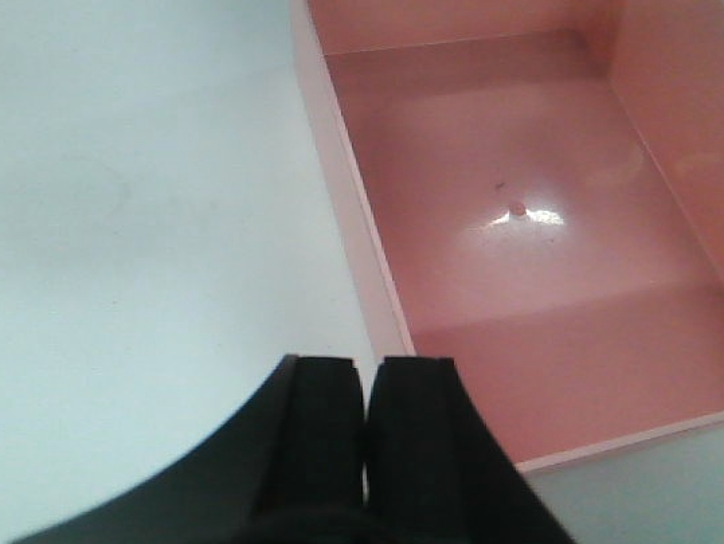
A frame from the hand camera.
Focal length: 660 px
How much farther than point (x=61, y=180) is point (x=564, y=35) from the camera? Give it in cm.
9.6 centimetres.
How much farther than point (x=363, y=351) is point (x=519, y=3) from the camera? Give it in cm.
9.5 centimetres.
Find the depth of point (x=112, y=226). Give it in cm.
37.2 centimetres.
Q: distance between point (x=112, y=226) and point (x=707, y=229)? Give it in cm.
34.9 centimetres.
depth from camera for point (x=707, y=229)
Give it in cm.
40.4 centimetres.
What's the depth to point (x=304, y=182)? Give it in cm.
40.4 centimetres.
